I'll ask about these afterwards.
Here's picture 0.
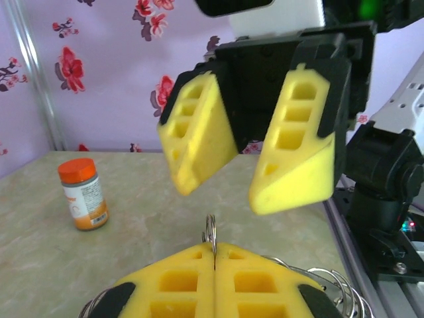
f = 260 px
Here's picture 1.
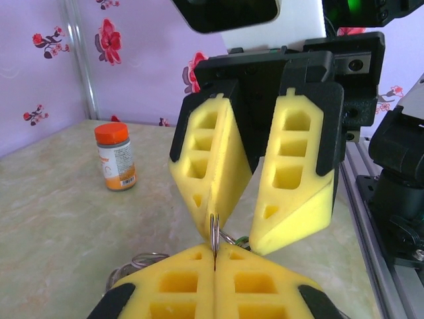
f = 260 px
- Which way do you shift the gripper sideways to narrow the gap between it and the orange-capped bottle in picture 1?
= left
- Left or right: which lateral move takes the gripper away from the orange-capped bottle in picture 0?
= right
